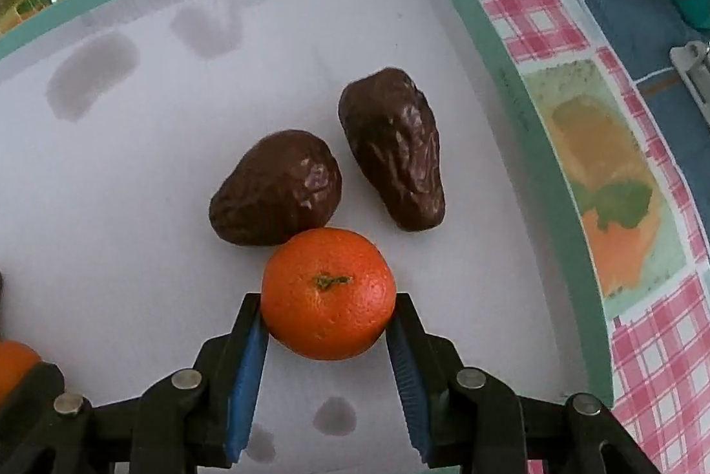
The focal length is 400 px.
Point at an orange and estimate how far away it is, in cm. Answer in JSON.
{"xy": [326, 288], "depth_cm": 10.3}
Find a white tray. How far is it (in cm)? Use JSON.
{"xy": [86, 151], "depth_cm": 16.2}
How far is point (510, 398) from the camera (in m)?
0.067
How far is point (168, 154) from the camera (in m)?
0.158
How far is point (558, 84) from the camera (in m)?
0.159
